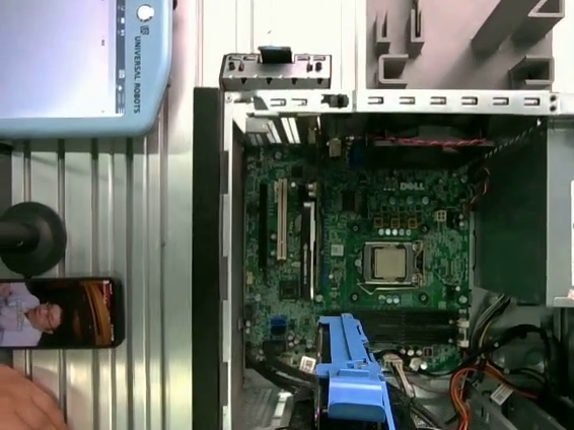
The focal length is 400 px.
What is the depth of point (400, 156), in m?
0.340
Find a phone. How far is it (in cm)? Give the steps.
Location: (48, 313)
Endpoints: (62, 278), (62, 348)
Size in pixels = 348 - 278 = 70 px
Actual size ≈ 7.8 cm
Depth = focal length * actual size / size in pixels = 400 * 7.8 / 70 = 44.6 cm
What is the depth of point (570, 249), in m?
0.293
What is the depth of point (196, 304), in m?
0.280
